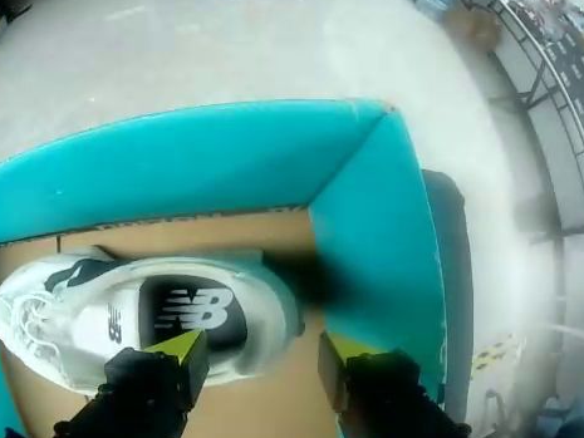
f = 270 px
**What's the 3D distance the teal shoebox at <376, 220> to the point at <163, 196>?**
Around 12.4 cm.

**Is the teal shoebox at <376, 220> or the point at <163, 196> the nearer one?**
The teal shoebox at <376, 220>.

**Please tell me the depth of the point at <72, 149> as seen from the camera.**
Around 7.7 cm.

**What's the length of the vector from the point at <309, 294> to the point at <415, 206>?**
Around 14.8 cm.

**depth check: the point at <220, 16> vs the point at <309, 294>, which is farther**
The point at <220, 16>.

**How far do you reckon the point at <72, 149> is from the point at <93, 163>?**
Around 1.5 cm.

